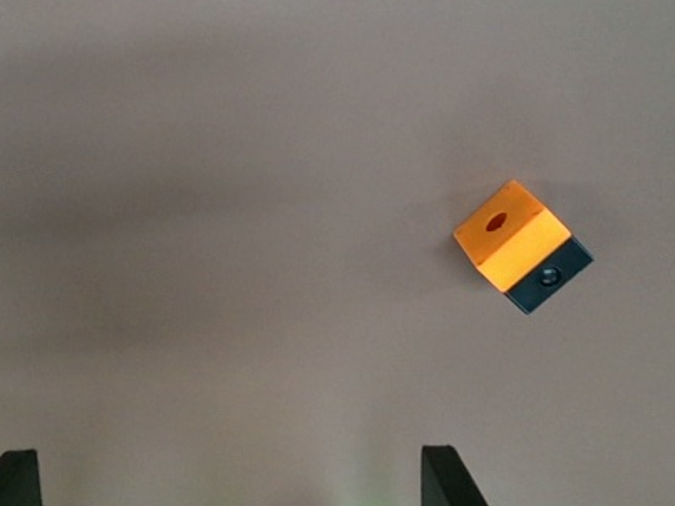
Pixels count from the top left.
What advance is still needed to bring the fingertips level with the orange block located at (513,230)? 351 millimeters more.
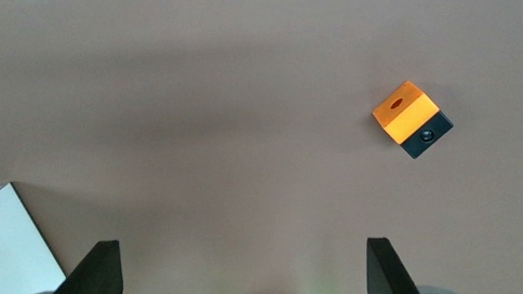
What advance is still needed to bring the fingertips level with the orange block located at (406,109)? 390 millimeters more.
